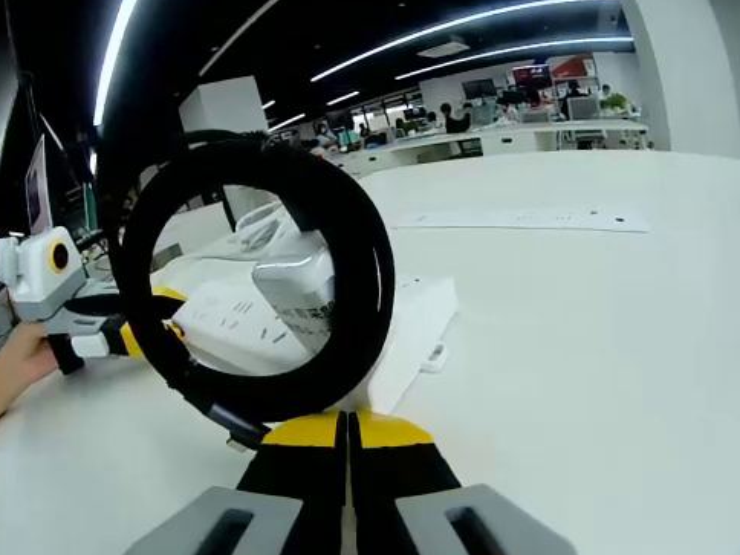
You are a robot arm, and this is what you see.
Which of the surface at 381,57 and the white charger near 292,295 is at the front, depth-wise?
white charger near 292,295
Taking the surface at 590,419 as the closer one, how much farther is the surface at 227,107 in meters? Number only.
4.34
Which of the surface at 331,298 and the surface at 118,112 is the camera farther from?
surface at 118,112
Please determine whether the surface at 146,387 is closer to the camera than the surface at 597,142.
Yes
